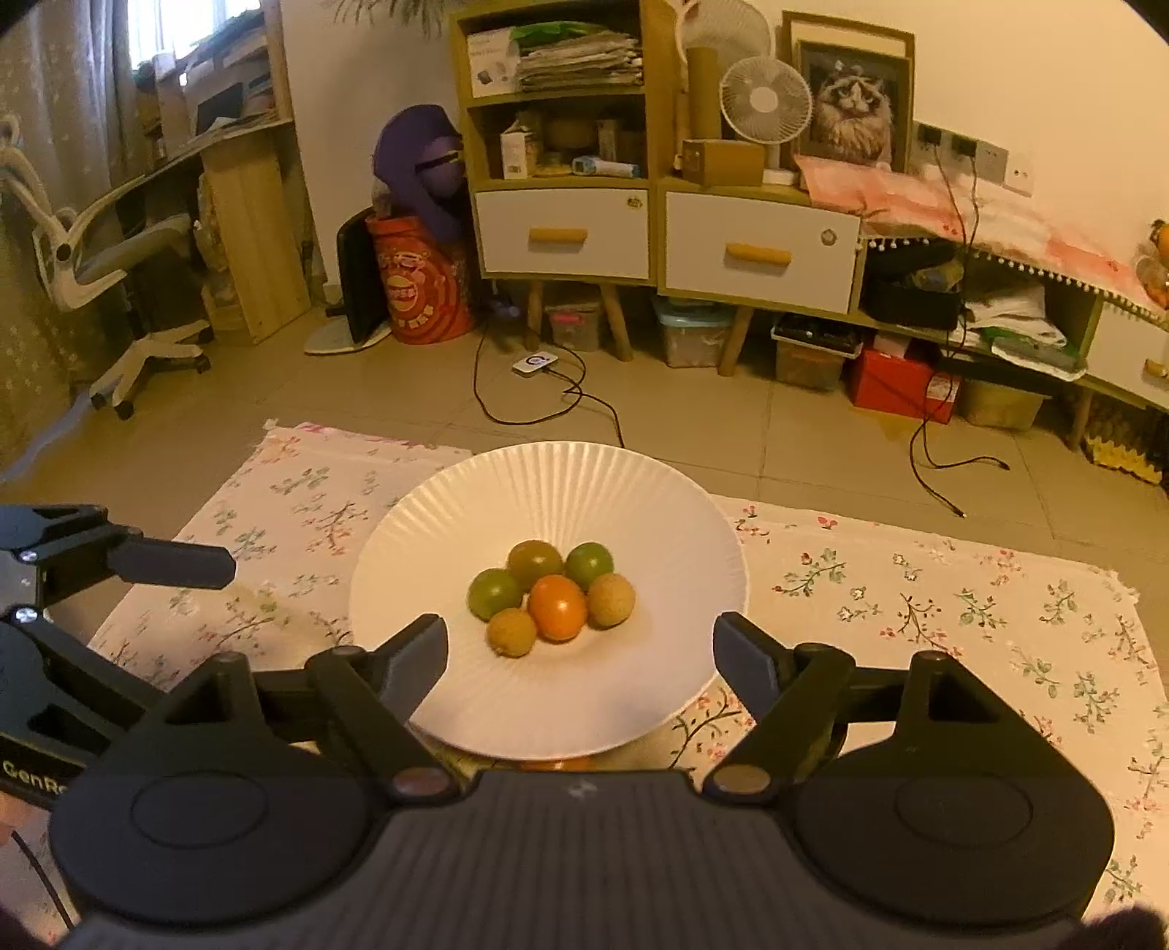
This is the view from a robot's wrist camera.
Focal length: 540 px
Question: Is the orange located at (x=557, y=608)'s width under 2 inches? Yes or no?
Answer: Yes.

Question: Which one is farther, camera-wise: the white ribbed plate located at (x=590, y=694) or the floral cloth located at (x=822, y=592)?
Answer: floral cloth

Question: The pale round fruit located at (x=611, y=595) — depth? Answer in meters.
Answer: 0.279

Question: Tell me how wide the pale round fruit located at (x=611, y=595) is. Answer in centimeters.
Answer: 2.5

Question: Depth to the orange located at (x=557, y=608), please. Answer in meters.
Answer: 0.276

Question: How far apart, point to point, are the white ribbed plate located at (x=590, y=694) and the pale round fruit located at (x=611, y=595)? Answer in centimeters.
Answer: 5.5

